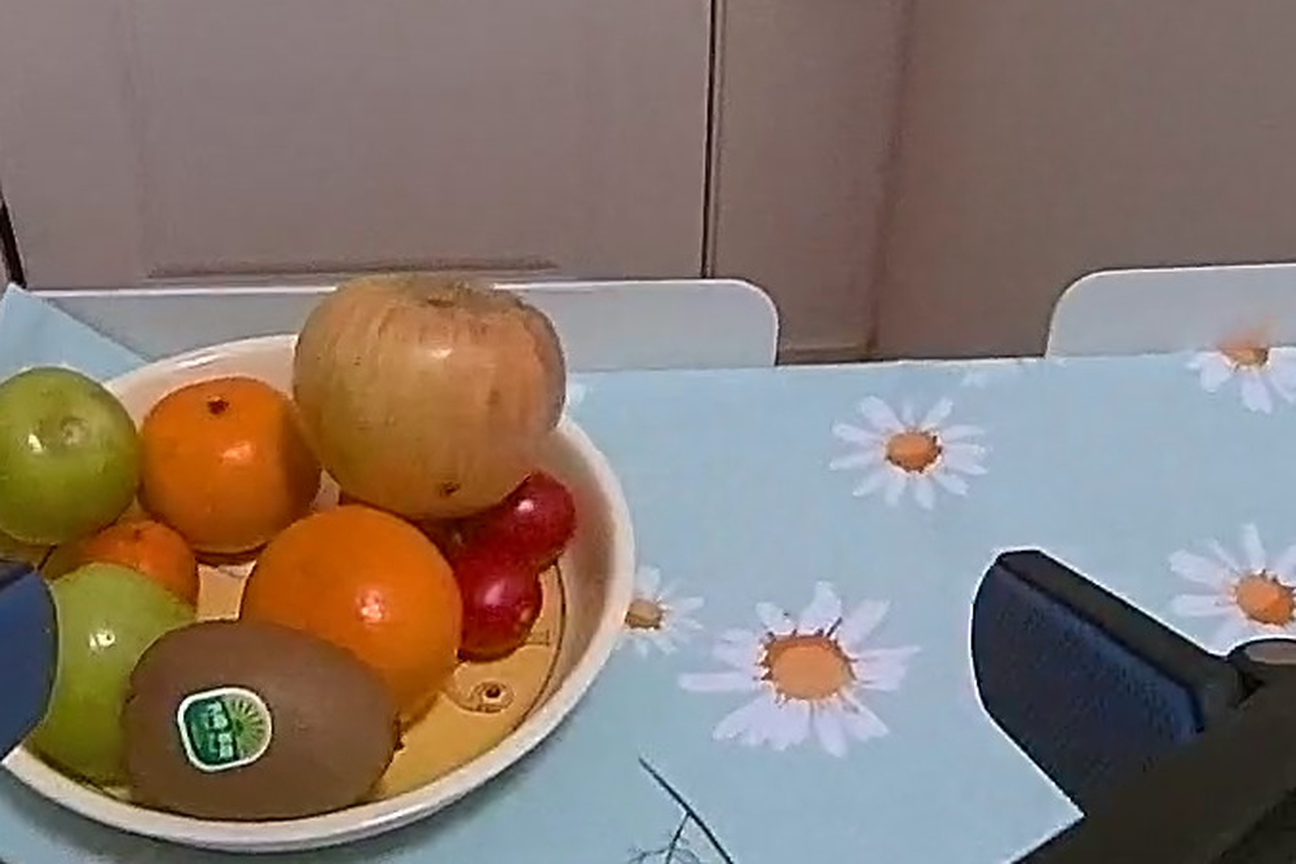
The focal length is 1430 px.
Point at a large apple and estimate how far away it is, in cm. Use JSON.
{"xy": [429, 396], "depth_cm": 36.1}
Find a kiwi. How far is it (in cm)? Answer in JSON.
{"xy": [257, 725], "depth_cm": 30.6}
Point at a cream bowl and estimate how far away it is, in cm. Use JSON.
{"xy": [562, 692], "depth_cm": 34.4}
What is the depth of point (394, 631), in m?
0.348
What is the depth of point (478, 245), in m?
1.519
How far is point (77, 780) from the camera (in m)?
0.340
